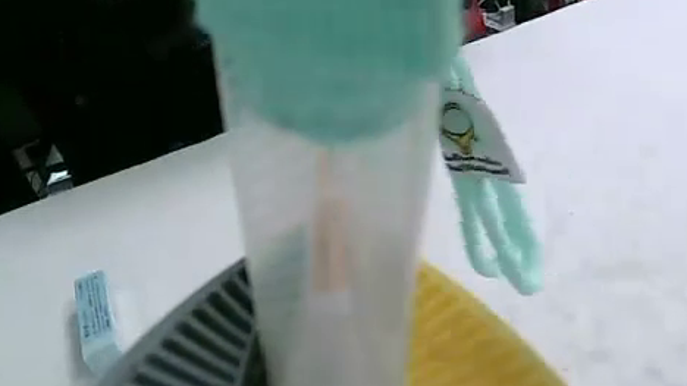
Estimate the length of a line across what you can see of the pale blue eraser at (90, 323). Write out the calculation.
Real size ≈ 1.9 cm
Opposite edges: (77, 326), (115, 319)
Size in the image = √((115 − 77)² + (326 − 319)²) = 39 px
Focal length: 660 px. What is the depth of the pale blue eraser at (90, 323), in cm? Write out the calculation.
Distance = focal length × real size / size in the image = 660 × 1.9 / 39 = 32.2 cm
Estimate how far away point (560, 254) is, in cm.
31.4
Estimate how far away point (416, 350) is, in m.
0.13
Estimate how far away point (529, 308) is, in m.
0.29
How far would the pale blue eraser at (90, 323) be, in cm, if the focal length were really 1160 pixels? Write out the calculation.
Distance = focal length × real size / size in the image = 1160 × 1.9 / 39 = 56.5 cm
